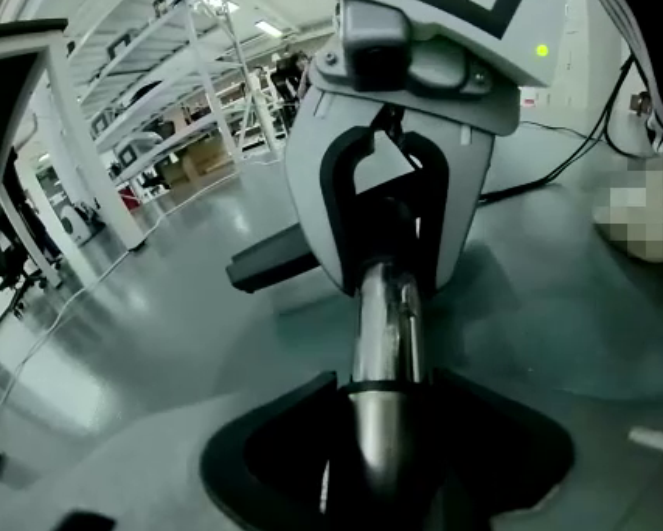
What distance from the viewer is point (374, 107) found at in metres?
0.16

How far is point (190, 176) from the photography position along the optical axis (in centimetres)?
170.6

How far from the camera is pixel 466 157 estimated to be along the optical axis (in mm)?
149

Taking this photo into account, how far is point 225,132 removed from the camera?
1.37 metres

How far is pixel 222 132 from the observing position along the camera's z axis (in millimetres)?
1377

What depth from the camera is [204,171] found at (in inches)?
66.81

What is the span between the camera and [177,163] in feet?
5.54
